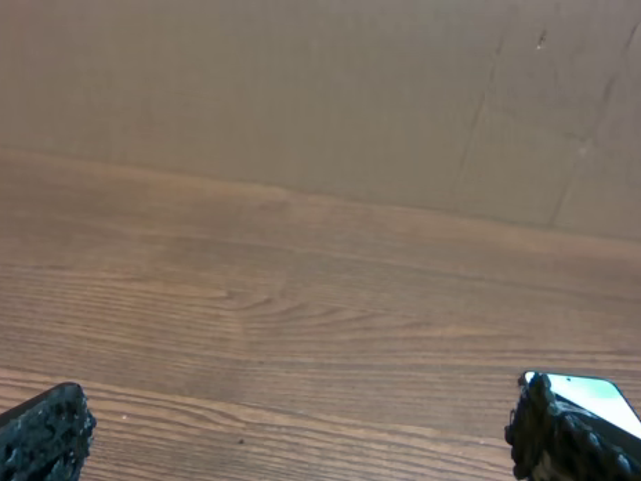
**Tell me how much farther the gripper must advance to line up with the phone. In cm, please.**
18.6 cm

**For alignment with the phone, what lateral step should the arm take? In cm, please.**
21.6 cm right

